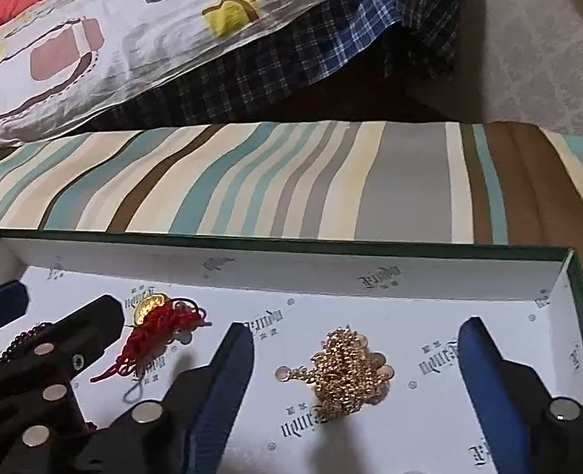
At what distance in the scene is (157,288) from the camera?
206mm

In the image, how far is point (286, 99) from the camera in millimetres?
698

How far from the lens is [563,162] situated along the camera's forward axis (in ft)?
0.713

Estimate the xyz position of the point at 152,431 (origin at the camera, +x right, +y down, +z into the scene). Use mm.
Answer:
(-29, 39, 73)

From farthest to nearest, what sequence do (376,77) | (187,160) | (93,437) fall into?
(376,77) > (187,160) > (93,437)

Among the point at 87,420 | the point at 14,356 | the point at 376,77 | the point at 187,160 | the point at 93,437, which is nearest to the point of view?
the point at 93,437

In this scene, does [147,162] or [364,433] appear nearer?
[364,433]

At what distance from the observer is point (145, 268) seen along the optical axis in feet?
0.664

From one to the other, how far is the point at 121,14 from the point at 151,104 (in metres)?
0.194

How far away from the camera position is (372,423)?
0.140 metres

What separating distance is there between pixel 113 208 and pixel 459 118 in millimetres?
881

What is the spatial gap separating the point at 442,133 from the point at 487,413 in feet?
0.749

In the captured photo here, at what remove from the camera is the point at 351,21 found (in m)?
0.603

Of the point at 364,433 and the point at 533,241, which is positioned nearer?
the point at 364,433

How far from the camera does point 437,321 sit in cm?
16.1

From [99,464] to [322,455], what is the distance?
93mm

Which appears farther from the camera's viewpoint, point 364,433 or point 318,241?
point 318,241

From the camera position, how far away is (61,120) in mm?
484

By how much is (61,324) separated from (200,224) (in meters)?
0.112

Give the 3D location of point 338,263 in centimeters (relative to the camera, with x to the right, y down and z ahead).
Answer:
(1.9, 1.1, 16.5)

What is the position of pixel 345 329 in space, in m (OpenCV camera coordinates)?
(0.022, 0.039, 0.167)

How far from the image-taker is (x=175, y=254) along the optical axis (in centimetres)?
18.8

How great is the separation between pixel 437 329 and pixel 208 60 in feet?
1.703
